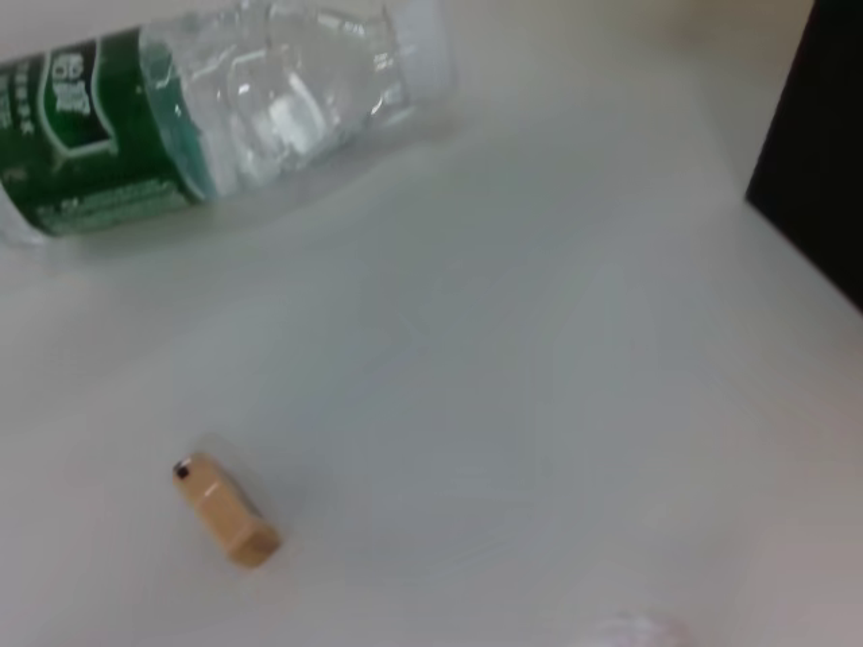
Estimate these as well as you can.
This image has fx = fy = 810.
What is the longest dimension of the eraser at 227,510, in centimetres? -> 3.8
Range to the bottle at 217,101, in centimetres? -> 26.2
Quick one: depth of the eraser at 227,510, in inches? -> 9.0
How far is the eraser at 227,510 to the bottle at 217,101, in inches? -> 5.0
